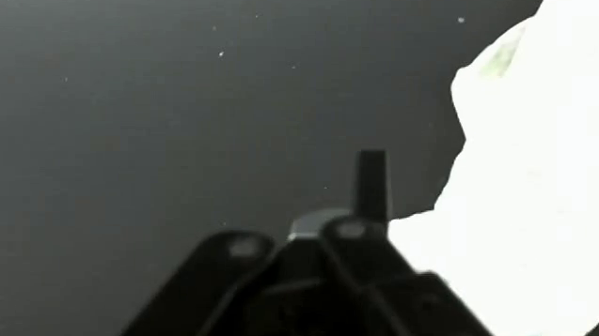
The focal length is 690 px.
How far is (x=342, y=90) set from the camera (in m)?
0.33

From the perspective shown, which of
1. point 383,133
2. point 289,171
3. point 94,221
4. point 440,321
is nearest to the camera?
point 440,321

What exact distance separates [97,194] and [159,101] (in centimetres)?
7.7

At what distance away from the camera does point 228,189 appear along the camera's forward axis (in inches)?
14.99

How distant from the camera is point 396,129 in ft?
1.09

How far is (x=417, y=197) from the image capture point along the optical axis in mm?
341

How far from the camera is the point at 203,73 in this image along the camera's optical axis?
359 millimetres

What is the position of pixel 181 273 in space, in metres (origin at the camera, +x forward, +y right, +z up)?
(0.115, -0.018, -0.017)

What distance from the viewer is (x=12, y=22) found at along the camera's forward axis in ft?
1.28

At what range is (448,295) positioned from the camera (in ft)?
0.32

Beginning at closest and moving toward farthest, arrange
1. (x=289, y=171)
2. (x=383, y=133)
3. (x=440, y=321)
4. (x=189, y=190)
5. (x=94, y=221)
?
(x=440, y=321) → (x=383, y=133) → (x=289, y=171) → (x=189, y=190) → (x=94, y=221)

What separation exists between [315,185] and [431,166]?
0.206 ft

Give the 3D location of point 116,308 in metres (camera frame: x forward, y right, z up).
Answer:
(0.445, -0.110, -0.085)

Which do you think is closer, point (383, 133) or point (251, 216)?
point (383, 133)

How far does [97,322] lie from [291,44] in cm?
23.1

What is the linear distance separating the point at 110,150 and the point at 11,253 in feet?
0.37

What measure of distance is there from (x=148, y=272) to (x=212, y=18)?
163 mm

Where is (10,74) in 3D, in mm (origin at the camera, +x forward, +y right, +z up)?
(406, -160, 53)

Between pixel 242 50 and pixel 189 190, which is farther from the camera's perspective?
pixel 189 190

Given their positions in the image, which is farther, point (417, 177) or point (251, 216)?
point (251, 216)

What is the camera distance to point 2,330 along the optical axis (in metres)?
0.49

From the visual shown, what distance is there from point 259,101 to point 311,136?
1.27 inches

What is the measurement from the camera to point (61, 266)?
448 mm
